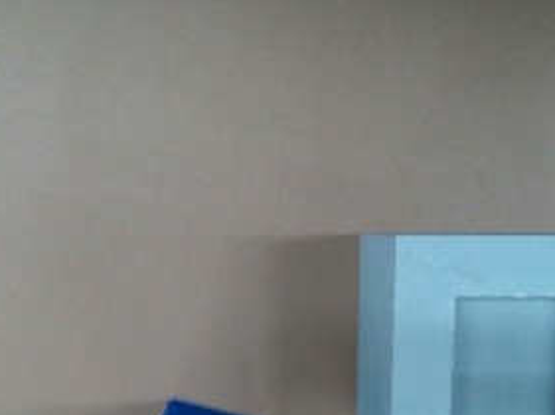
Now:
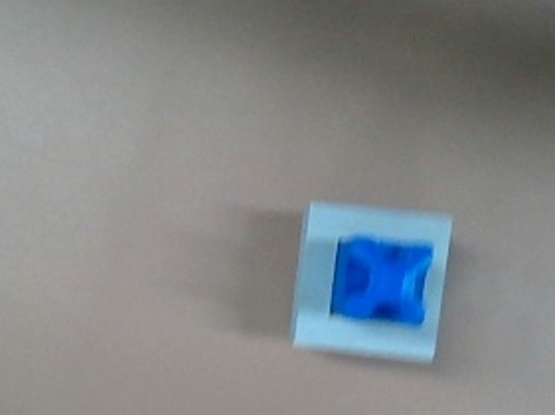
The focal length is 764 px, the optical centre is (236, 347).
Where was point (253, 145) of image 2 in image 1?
[258, 132]
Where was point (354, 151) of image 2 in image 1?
[433, 119]
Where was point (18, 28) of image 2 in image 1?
out of view
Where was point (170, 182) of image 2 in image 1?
[125, 216]
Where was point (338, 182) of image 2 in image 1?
[412, 178]
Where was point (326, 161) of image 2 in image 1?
[387, 143]
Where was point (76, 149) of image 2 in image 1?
out of view
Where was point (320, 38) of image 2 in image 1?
out of view
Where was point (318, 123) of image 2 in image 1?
[366, 79]
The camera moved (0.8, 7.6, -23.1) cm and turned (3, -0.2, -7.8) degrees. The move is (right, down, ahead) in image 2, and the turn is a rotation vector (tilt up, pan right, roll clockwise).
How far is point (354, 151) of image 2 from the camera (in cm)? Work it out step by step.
In image 1: (433, 119)
Lens distortion: small
Without the rotation = (433, 119) rotated by (-3, 0.2, 7.8) degrees = (459, 190)
Shift in x = 459 − 354 = 105 px
Pixels from centre = 459 − 236 = 223 px
Depth = (focal length × move right − pixels from centre × move ahead) ÷ shift = (764 × 0.8 − 223 × (-23.1)) ÷ 105 = (611.2 − (-5151.3)) ÷ 105 = 5762.5 ÷ 105 = 54.9 cm
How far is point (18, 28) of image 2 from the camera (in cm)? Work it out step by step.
In image 1: out of view, so can't triangulate
Estimated depth ≈ 54.9 cm
